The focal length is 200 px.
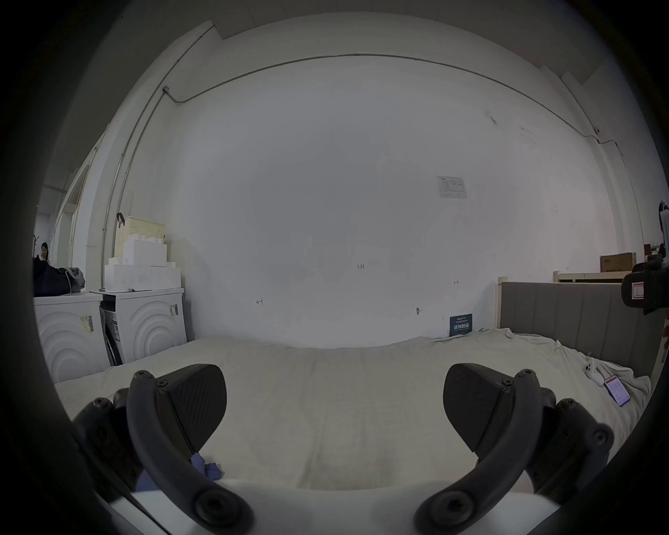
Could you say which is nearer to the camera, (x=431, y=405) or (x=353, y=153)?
(x=431, y=405)

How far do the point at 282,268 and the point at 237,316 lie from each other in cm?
46.0

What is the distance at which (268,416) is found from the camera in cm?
43.8

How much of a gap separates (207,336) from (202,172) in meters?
1.300

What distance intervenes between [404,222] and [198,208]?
1504mm

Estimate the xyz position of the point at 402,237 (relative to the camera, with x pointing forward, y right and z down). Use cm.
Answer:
(113.1, 40.2, -18.3)

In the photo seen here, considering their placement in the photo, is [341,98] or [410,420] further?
[341,98]

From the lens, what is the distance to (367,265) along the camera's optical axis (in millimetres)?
1142

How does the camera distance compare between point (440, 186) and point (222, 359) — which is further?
point (440, 186)

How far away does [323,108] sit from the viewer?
1.212 m

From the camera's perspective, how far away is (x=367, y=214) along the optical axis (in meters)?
1.156

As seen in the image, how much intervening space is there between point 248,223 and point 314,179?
523mm

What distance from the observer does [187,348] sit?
2.835 feet

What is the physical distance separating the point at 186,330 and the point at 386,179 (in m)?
1.839

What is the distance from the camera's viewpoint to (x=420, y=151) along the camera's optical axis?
1136 millimetres

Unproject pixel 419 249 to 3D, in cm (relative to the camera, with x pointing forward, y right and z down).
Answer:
(112.0, 50.9, -11.0)

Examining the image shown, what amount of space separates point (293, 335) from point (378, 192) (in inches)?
40.53

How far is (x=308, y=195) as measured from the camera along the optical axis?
3.910ft

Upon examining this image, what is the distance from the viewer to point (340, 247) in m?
1.160

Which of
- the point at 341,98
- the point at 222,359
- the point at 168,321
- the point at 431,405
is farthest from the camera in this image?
the point at 341,98

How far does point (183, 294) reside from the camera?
124.7 centimetres

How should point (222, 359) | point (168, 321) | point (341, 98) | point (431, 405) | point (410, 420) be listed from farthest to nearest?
point (341, 98)
point (168, 321)
point (222, 359)
point (431, 405)
point (410, 420)

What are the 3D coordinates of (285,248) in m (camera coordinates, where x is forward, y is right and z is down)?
(1.188, -0.303, -0.121)
